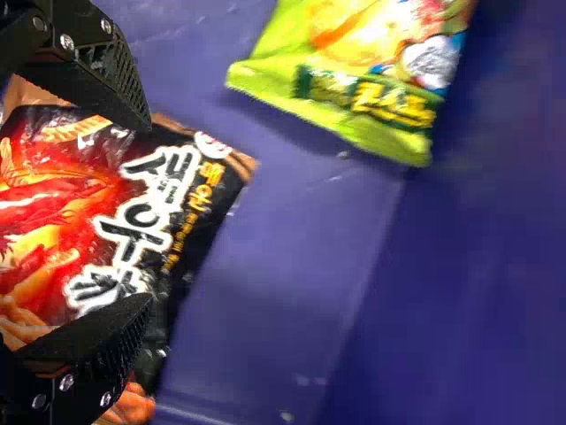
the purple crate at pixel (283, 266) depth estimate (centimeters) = 29
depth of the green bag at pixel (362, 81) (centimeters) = 25
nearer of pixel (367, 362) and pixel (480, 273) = pixel (480, 273)
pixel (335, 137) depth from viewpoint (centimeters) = 30
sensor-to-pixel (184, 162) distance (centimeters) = 25
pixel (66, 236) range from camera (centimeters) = 21
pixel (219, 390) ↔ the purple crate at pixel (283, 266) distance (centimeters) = 11
